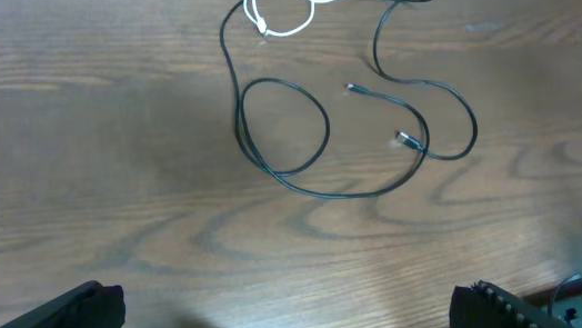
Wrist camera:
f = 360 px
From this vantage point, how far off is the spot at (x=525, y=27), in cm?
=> about 63.8 centimeters
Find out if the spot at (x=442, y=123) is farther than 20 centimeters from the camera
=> yes
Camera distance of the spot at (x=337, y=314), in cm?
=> about 39.9 centimeters
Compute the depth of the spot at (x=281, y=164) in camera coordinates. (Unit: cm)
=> about 45.3 centimeters
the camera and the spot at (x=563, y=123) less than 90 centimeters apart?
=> yes
